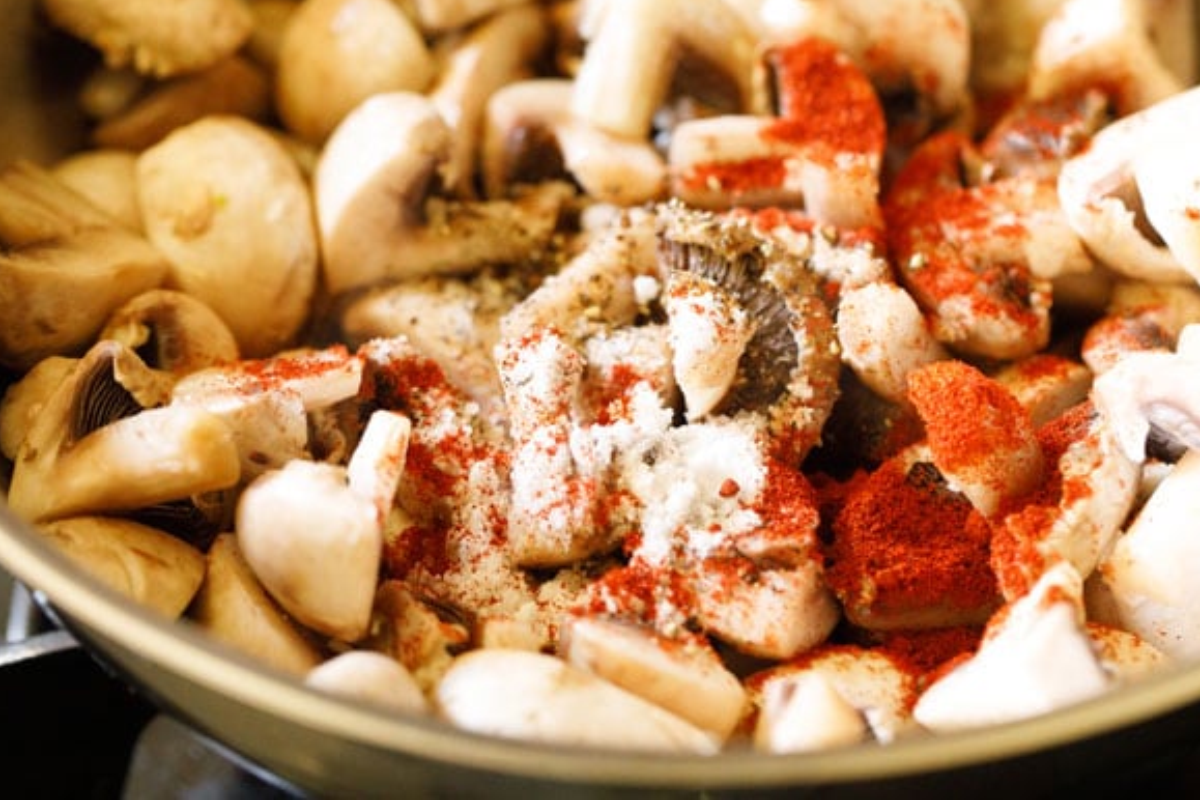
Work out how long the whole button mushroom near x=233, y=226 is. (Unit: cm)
4.2 centimetres
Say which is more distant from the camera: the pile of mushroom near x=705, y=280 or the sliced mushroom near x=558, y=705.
the pile of mushroom
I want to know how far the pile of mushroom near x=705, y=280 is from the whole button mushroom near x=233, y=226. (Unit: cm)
8.5 centimetres
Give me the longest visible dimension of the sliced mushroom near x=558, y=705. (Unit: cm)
3.9 centimetres
